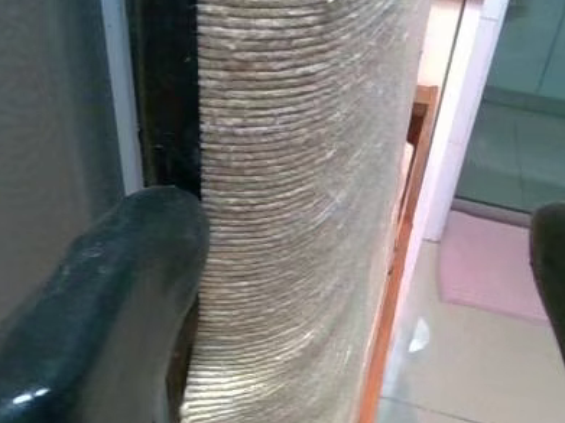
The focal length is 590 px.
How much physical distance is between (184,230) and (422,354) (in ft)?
3.470

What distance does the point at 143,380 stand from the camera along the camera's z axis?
74mm

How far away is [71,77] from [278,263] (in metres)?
0.052

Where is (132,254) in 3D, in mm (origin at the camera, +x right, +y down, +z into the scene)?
(-20, 6, 79)

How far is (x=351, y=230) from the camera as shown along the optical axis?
13.0 centimetres

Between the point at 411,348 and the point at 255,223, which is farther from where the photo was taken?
the point at 411,348

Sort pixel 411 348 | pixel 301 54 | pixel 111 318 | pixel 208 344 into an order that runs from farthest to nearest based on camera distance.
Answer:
1. pixel 411 348
2. pixel 208 344
3. pixel 301 54
4. pixel 111 318

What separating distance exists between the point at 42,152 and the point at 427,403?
1005mm

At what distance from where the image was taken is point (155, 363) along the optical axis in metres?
0.079

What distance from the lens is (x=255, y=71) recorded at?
94 millimetres

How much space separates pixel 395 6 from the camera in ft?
0.338

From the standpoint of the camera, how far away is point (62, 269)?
0.071 m

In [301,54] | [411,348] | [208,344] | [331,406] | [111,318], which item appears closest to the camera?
[111,318]

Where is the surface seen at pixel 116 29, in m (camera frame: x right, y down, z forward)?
(-0.027, -0.029, 0.093)

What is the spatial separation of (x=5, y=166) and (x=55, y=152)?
1.4 centimetres

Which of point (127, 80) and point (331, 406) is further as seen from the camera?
point (331, 406)

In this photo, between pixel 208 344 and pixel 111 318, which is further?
pixel 208 344

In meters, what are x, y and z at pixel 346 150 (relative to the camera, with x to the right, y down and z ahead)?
(0.012, -0.012, 0.113)

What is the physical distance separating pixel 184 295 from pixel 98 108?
35mm

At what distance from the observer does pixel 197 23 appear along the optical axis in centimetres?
9.0

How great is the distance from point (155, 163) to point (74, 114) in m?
0.016

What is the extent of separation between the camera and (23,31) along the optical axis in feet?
0.321

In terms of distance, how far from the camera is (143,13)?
0.091 metres
